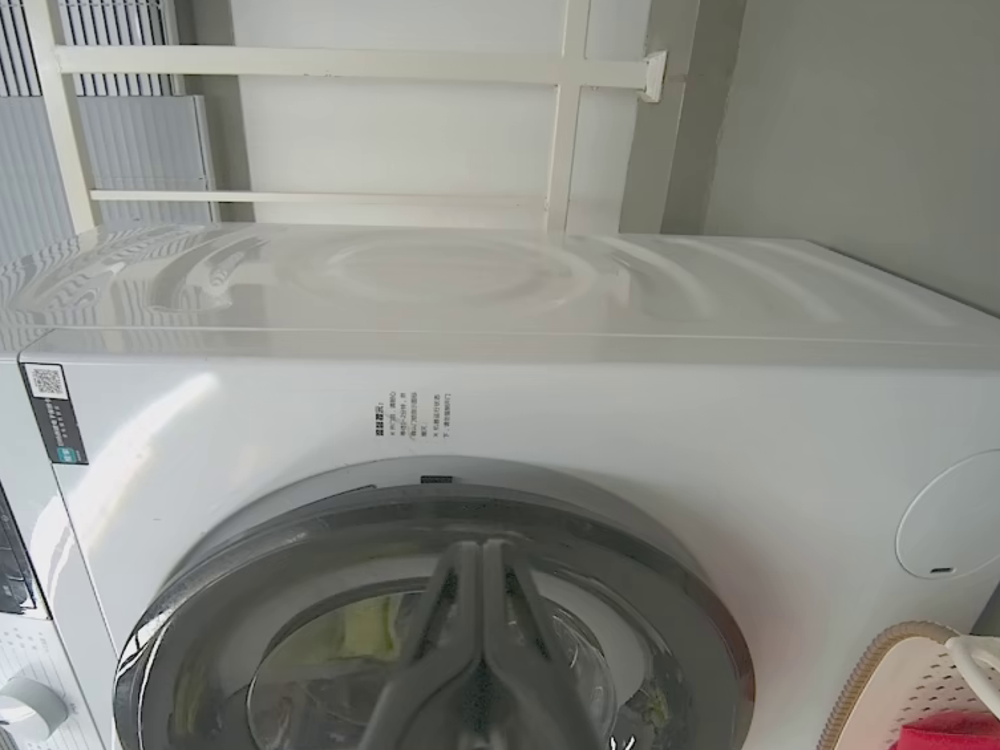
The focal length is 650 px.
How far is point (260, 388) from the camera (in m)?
0.360
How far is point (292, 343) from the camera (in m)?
0.368
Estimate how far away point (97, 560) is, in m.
0.423
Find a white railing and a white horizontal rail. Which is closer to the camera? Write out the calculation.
White railing: at (565, 69), depth ≈ 90.7 cm
White horizontal rail: at (81, 60), depth ≈ 79.2 cm
Compare the depths: 79.2 < 90.7
Closer to the camera: white horizontal rail
